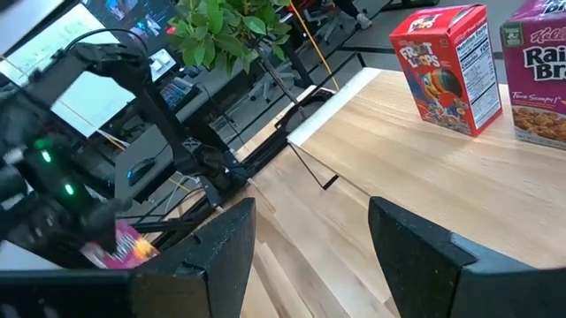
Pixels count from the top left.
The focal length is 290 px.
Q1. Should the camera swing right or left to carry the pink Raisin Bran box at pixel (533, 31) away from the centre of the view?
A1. Left

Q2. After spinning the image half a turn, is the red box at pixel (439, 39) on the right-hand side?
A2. No

